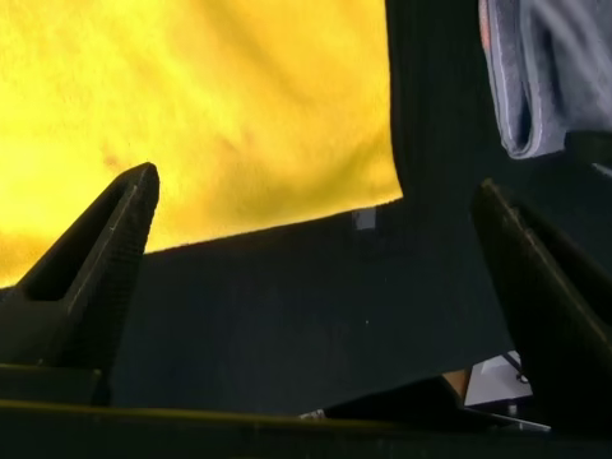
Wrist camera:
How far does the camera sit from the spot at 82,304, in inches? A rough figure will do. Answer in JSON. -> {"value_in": 3}
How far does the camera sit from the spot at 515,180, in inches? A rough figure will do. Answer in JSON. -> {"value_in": 13}
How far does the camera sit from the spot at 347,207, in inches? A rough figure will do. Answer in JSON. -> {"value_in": 11}
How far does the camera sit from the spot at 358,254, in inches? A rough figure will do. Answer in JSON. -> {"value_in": 12}
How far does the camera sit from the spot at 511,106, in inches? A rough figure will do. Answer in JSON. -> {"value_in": 12}
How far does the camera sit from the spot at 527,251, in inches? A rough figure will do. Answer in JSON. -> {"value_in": 5}
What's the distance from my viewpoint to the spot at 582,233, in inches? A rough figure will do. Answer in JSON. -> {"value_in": 15}
